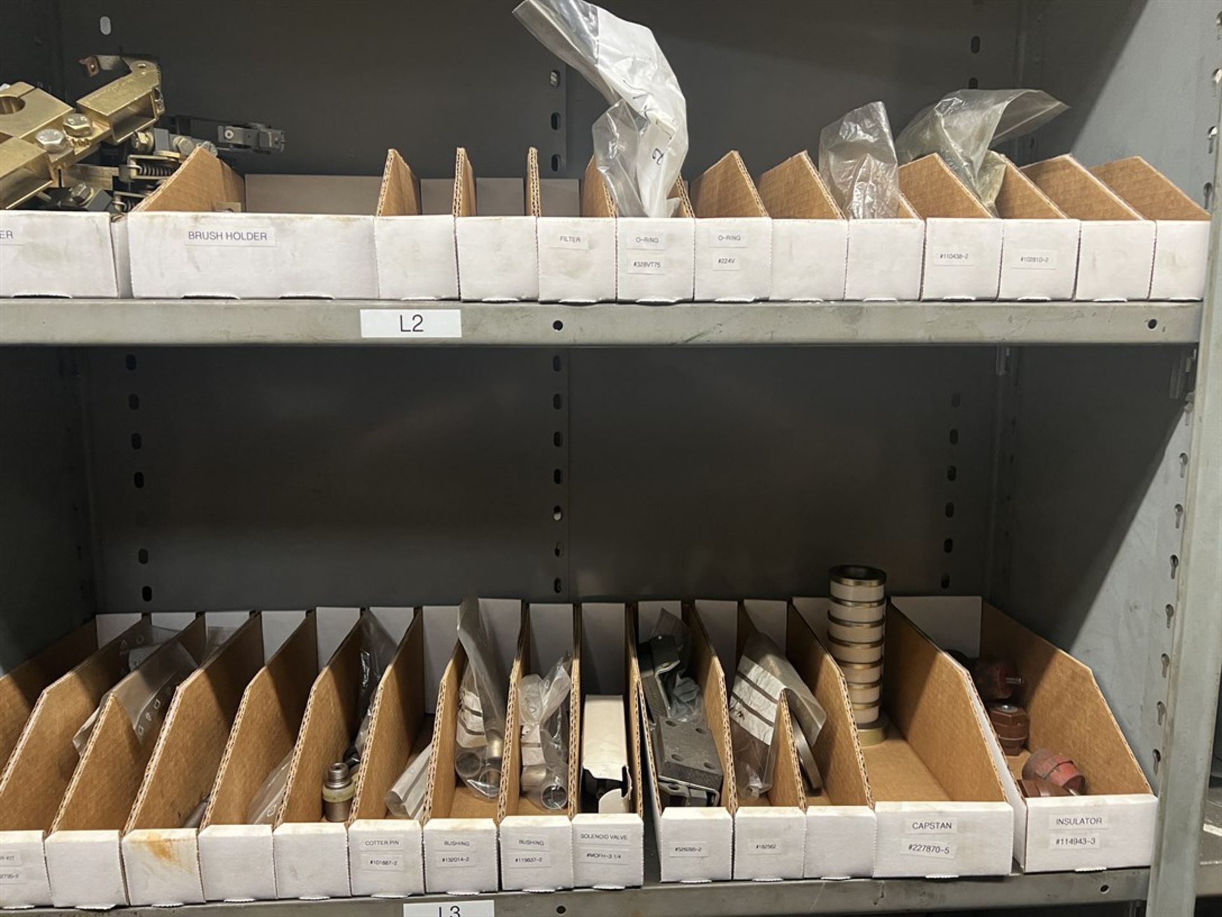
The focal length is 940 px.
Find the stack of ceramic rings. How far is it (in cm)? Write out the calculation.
Pixel: (859, 642)
Opposite edges: (852, 565), (869, 744)
Size in pixels = sqrt((869 - 852)^2 + (744 - 565)^2) = 180 px
Real size: about 17.9 cm
Distance = focal length * real size / size in pixels = 940 * 17.9 / 180 = 93.5 cm
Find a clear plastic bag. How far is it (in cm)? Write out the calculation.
Pixel: (479, 707)
Opposite edges: (477, 599), (484, 795)
Size in pixels = sqrt((484 - 477)^2 + (795 - 599)^2) = 196 px
Real size: about 18.4 cm
Distance = focal length * real size / size in pixels = 940 * 18.4 / 196 = 88.2 cm
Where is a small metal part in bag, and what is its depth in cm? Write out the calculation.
Pixel: (677, 735)
Opposite edges: (649, 640), (699, 805)
Size in pixels = sqrt((699 - 649)^2 + (805 - 640)^2) = 172 px
Real size: about 14.9 cm
Distance = focal length * real size / size in pixels = 940 * 14.9 / 172 = 81.4 cm
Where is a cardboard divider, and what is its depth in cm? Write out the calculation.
Pixel: (186, 773)
Opposite edges: (142, 902), (254, 614)
Size in pixels = sqrt((254 - 142)^2 + (902 - 614)^2) = 309 px
Real size: about 25.4 cm
Distance = focal length * real size / size in pixels = 940 * 25.4 / 309 = 77.3 cm
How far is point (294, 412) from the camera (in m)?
1.002
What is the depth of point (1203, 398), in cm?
72.0
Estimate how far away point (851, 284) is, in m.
0.721
